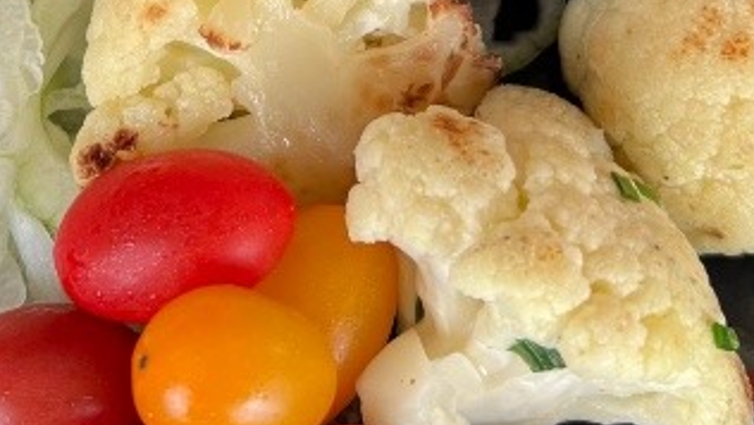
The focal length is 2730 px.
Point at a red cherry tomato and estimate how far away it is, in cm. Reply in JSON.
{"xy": [170, 230], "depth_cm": 31.7}
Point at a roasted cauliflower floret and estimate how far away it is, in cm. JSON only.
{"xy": [270, 44], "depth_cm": 34.4}
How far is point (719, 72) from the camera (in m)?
0.34
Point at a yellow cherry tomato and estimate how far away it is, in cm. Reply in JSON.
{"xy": [232, 376], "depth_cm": 30.7}
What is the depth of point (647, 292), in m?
0.32
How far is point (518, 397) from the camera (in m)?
0.32
